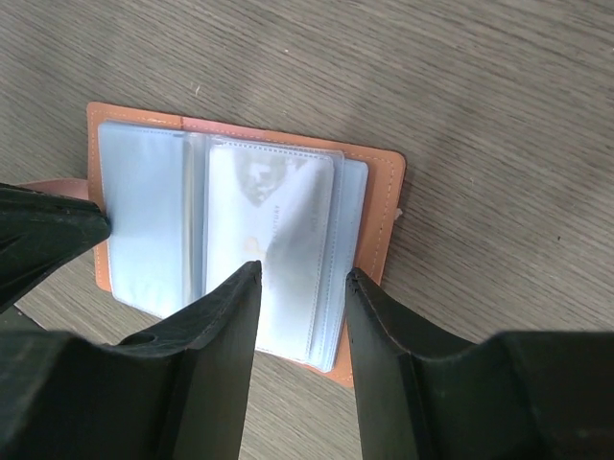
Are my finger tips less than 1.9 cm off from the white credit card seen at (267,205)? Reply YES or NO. NO
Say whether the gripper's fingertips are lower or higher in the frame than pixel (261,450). higher
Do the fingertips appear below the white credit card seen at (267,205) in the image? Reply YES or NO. YES
